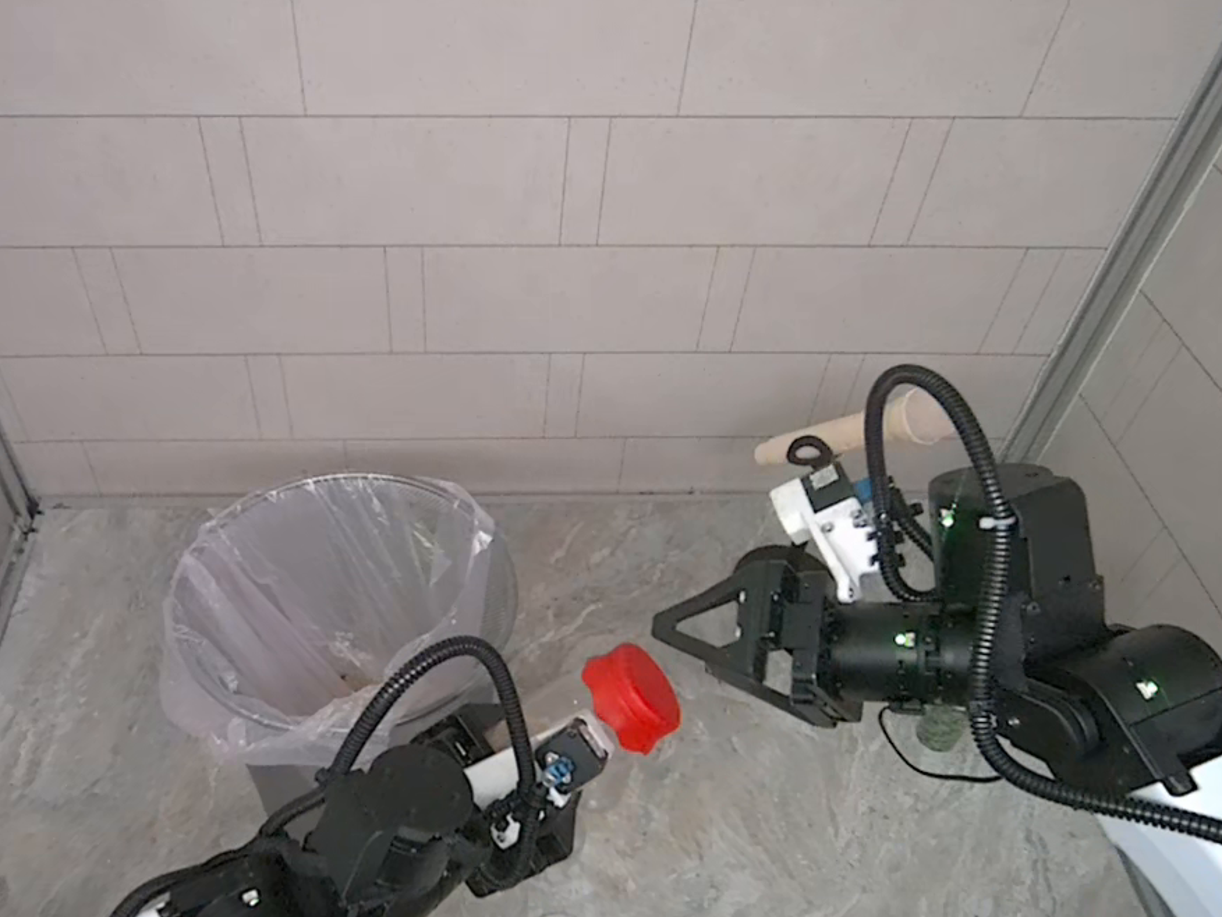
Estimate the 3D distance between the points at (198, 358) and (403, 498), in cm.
38.7
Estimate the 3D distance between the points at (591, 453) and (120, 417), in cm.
54.5
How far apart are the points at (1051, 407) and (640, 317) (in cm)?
47.4
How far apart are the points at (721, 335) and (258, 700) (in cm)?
66.9
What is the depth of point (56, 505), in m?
1.240
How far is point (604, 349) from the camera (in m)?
1.119
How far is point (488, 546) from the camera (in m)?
0.816
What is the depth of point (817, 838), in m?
0.952
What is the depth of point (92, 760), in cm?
99.7
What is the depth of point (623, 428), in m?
1.195
